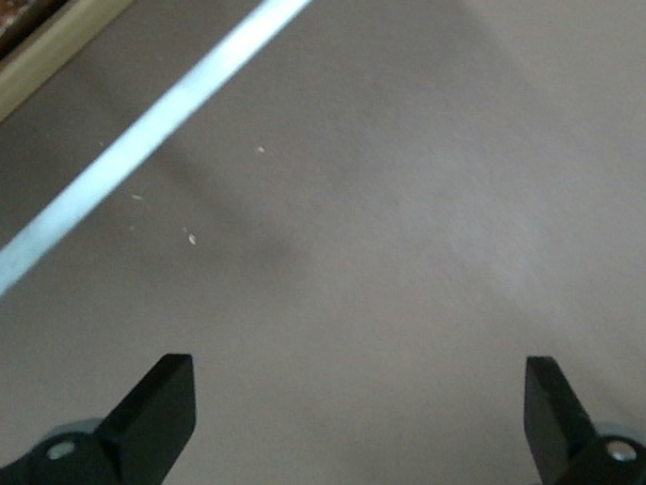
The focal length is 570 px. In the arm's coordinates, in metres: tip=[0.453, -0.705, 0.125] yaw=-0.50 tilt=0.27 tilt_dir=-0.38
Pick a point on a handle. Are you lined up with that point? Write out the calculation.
Handle: at (188, 98)
Spot straight below the gripper: (307, 283)
Error right in the picture ≈ -0.043 m
Error up in the picture ≈ 0.083 m
Picture right, in the arm's axes = (cos(yaw), sin(yaw)) = (cos(-0.50), sin(-0.50)) = (0.878, -0.479)
Picture up, in the arm's axes = (-sin(yaw), cos(yaw)) = (0.479, 0.878)
Move = error right × picture right + error up × picture up = -0.043 × (0.878, -0.479) + 0.083 × (0.479, 0.878) = (0.002, 0.093) m
Target = tip + move = (0.453, -0.705) + (0.002, 0.093) = (0.455, -0.612) m
Distance to move = √(0.002² + 0.093²) = 0.093 m
Lined up (within 0.02 m)? 0.093 ≥ 0.02, so no
